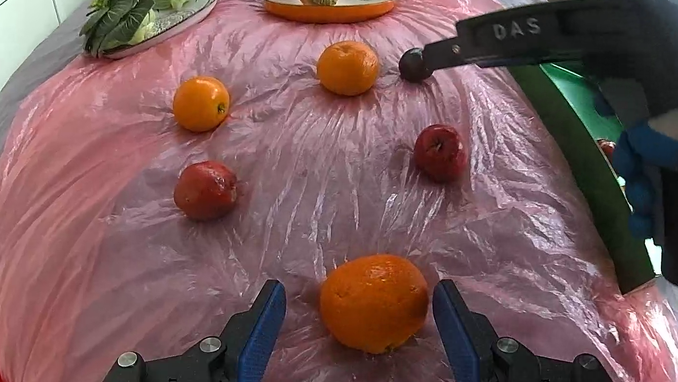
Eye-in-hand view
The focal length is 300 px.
Estimate the camera's range to the big orange at x=375, y=298. (in inches) Answer in a sentence.
=> It's 4 inches away.
How about the big orange at x=375, y=298, does it exceed 3 inches across? Reply YES or NO.
=> NO
